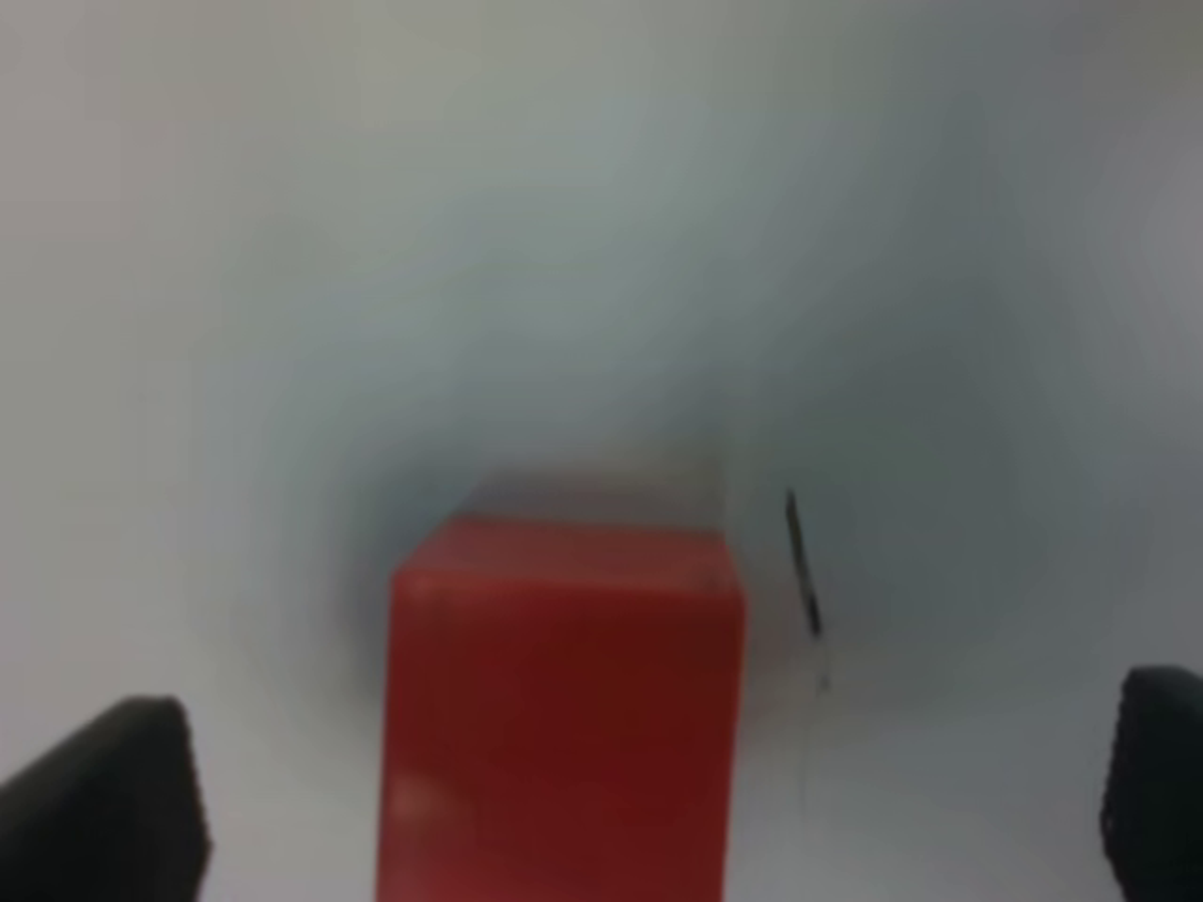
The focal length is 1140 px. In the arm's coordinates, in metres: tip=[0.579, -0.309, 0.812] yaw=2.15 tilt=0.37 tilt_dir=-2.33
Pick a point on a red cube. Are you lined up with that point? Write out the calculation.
Red cube: pixel (561, 705)
Where the gripper would land: (630, 725)
Gap right in the image ≈ -0.008 m
Gap up in the image ≈ 0.003 m
Image right, in the arm's axes = (cos(yaw), sin(yaw)) = (cos(2.15), sin(2.15)) = (-0.547, 0.837)
Image up, in the arm's axes = (-sin(yaw), cos(yaw)) = (-0.837, -0.547)
Move = gap right * image right + gap up * image up = -0.008 * (-0.547, 0.837) + 0.003 * (-0.837, -0.547) = (0.002, -0.008) m
Goal = tip + move = (0.579, -0.309) + (0.002, -0.008) = (0.581, -0.317) m
Length of the move = sqrt(0.002^2 + (-0.008)^2) = 0.008 m
Lined up (within 0.02 m)? 0.008 < 0.02, so yes
